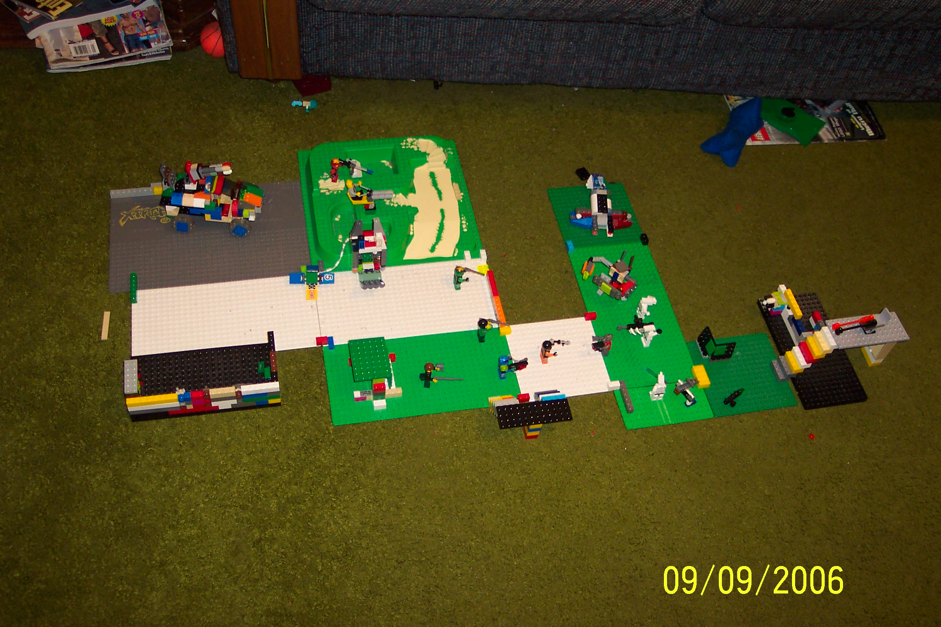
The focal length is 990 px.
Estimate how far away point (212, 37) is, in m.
1.668
